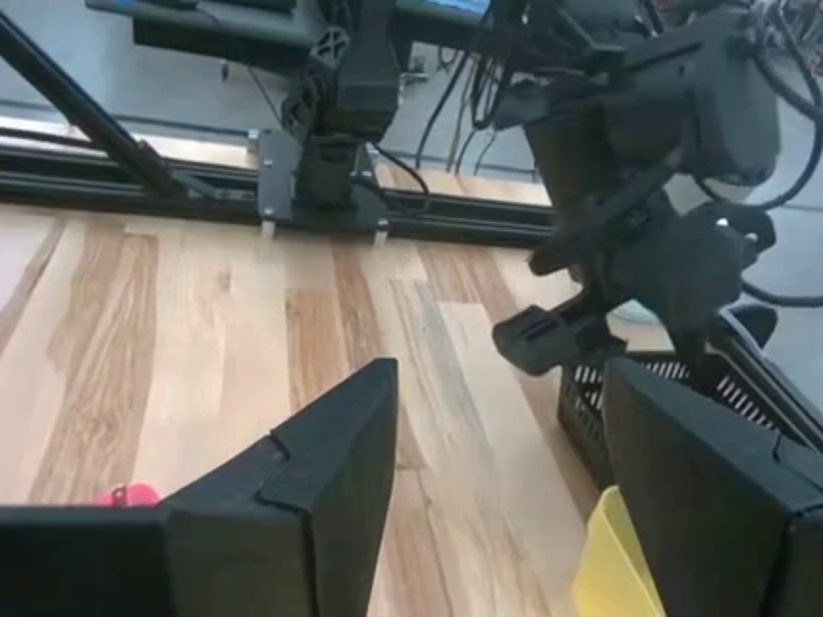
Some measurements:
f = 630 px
### pointing at the translucent yellow plastic bin at (615, 587): required horizontal and vertical move
I need it in centimeters. Round it. Answer in a sentence.
Translate 7 cm to the right and 19 cm down.

### Quick check: fingertips to the translucent yellow plastic bin at (615, 587), along the approach axis, how far? I need it in centimeters. Round it. Tell me briefly.
Still 13 cm.

